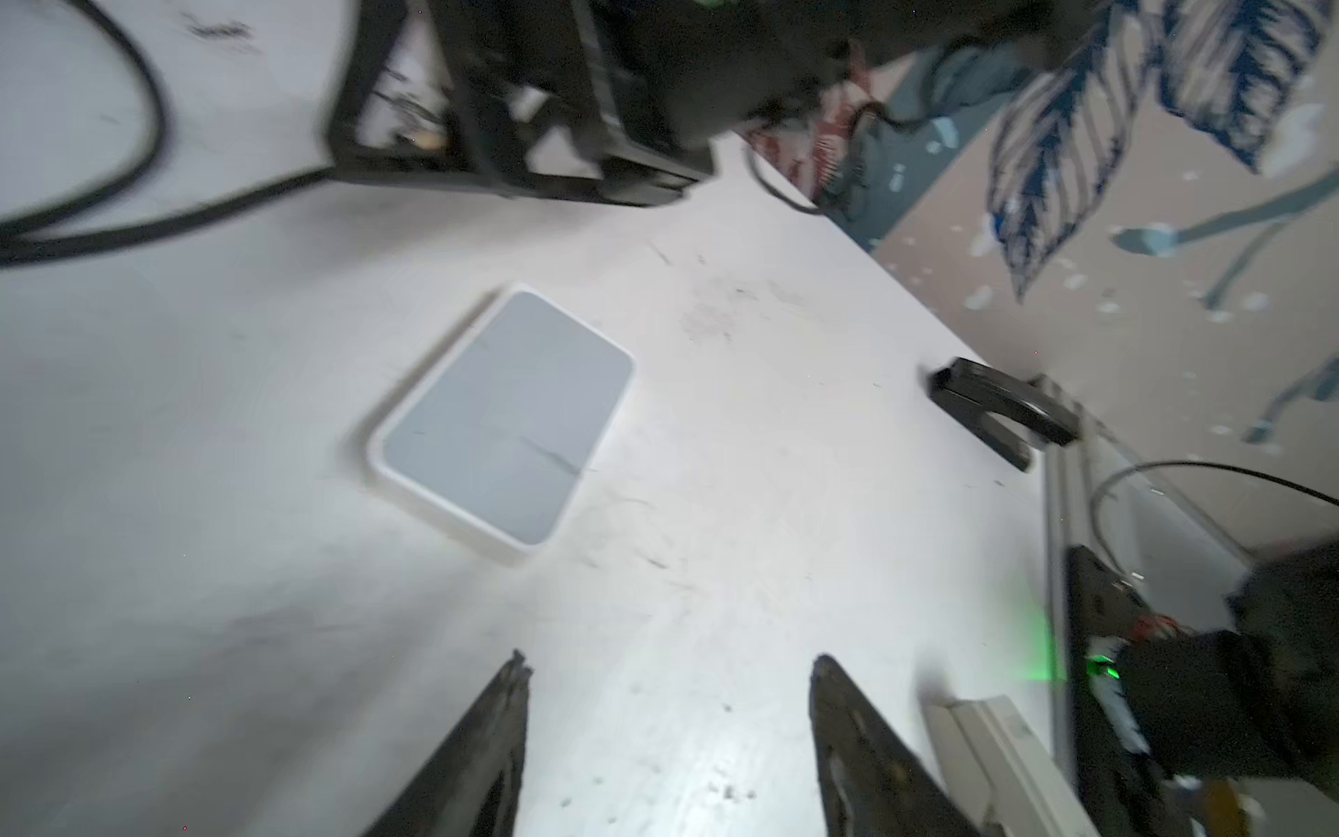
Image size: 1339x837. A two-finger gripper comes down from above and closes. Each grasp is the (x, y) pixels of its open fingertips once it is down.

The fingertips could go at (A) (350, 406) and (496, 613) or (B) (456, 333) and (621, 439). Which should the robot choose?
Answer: B

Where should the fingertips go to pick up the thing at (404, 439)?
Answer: [[422, 361], [610, 473]]

